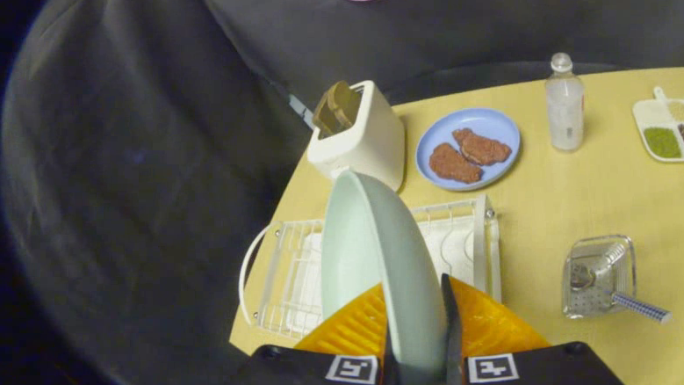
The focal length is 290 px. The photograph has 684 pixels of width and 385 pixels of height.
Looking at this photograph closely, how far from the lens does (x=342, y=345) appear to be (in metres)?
0.089

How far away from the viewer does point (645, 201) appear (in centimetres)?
23.7

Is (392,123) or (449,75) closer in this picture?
(392,123)

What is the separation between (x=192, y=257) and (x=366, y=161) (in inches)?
23.55

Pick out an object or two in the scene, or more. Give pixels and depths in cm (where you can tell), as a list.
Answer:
- white wire dish rack (288, 280)
- blue plate (495, 129): 47.3 cm
- clear bottle (564, 103)
- pale green plate (376, 263)
- white toaster (358, 134): 46.1 cm
- spoon (630, 300)

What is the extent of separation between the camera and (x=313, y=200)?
683mm

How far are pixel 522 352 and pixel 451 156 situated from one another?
474 millimetres

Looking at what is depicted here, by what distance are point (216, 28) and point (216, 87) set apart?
0.221 m

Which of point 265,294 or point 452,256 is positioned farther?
point 265,294

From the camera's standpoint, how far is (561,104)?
297mm

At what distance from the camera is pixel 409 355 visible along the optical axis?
0.258 ft

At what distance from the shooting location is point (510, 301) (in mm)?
320

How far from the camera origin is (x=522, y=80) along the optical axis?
611 millimetres

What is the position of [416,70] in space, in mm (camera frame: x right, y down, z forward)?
(195, -396, 728)

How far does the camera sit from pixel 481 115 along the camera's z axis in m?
0.502

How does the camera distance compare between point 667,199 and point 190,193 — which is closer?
point 667,199

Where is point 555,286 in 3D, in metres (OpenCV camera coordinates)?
(0.270, 0.157, 0.288)

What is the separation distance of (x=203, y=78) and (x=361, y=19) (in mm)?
484
